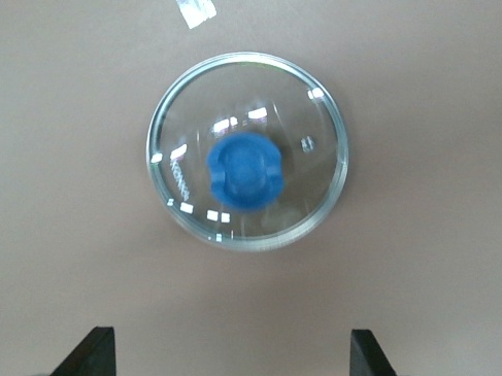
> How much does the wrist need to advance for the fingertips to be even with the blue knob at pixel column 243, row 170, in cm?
~14.2cm
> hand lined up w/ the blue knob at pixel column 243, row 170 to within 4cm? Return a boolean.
false
